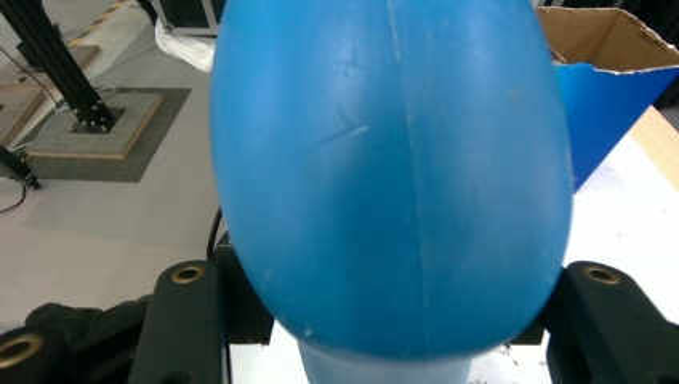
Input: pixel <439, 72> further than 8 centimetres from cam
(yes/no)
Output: No
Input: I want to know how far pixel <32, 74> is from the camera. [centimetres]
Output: 173.7 centimetres
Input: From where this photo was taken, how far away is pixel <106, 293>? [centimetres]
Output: 104.8 centimetres
